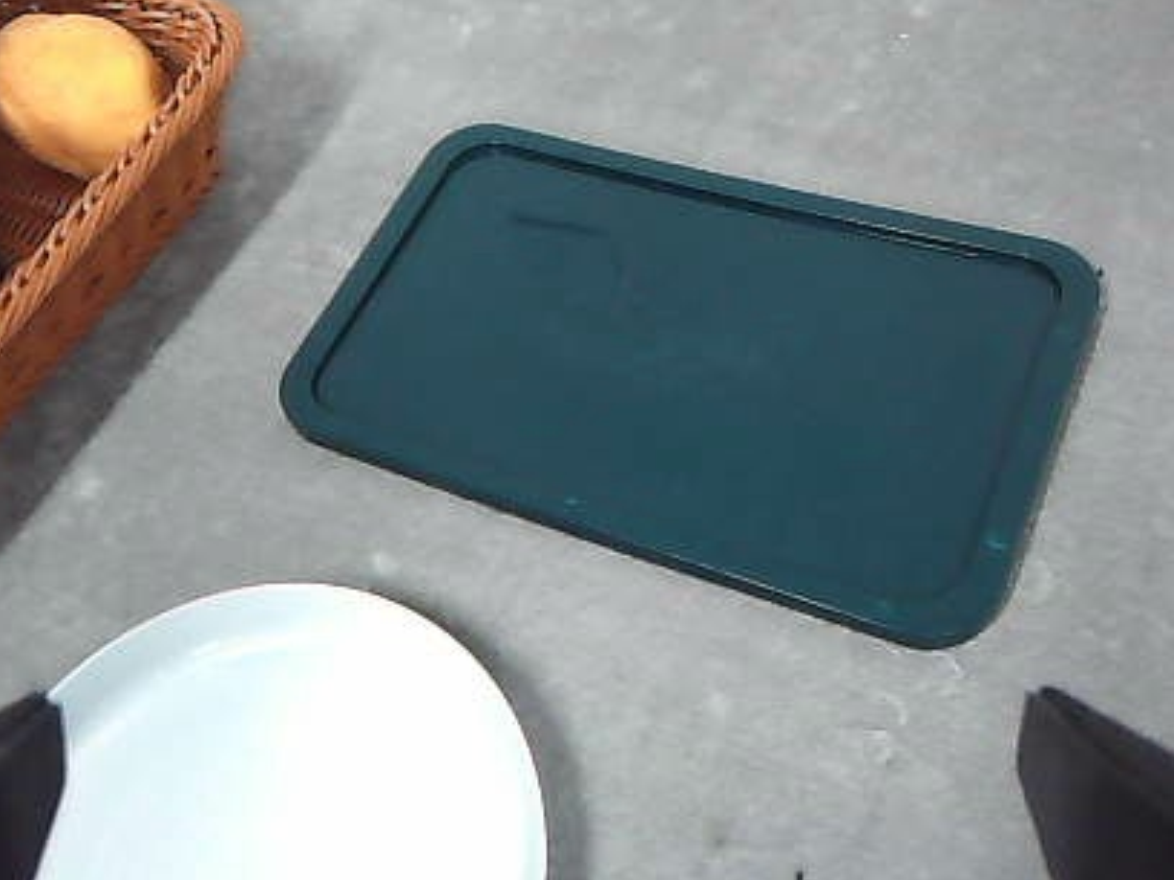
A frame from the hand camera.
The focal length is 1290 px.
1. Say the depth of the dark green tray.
I'd say 44.3cm.
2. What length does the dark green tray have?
close to 26.3cm
